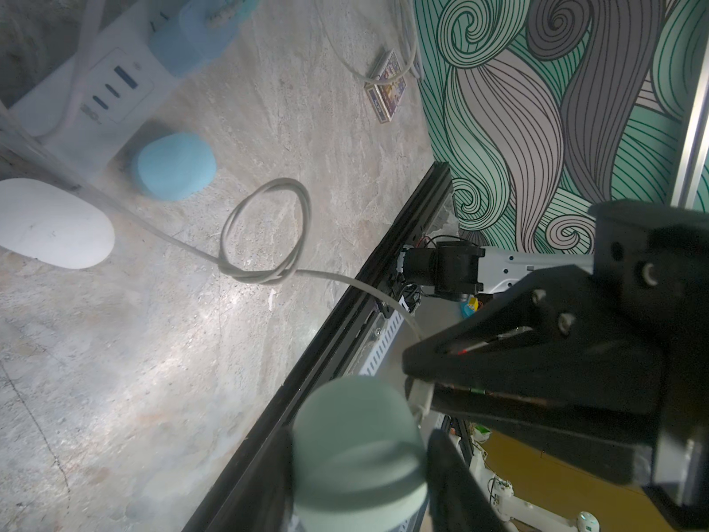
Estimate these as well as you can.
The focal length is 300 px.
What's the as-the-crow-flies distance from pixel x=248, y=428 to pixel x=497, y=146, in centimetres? 67.0 cm.
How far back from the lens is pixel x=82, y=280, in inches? 8.1 in.
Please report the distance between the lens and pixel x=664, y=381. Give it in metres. 0.086 m.
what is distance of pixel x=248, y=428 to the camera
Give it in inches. 12.4 in.
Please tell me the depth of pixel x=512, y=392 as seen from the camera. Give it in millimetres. 104 mm.
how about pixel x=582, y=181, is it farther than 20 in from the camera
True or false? True.
